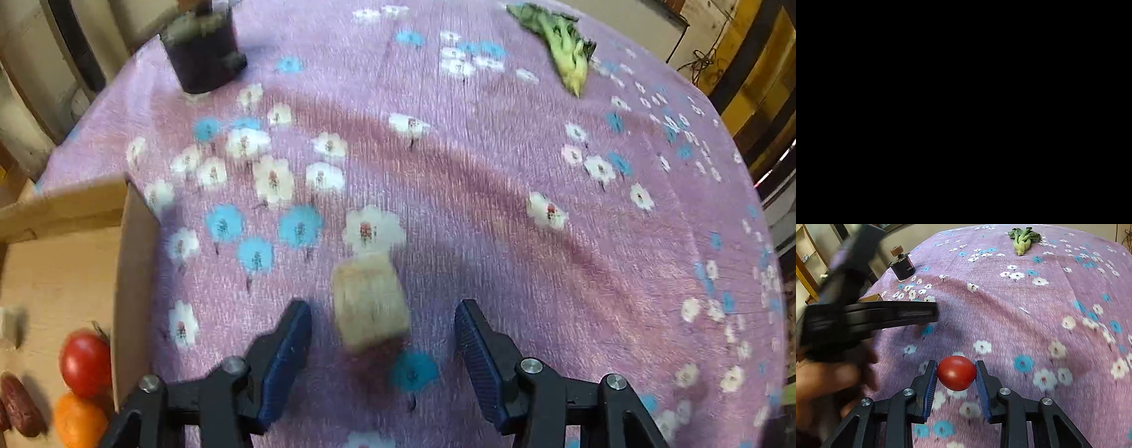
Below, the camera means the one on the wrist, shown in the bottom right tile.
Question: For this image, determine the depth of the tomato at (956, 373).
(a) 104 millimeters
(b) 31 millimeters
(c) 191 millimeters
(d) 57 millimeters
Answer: (a)

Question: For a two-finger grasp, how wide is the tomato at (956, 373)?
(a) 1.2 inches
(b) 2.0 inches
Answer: (a)

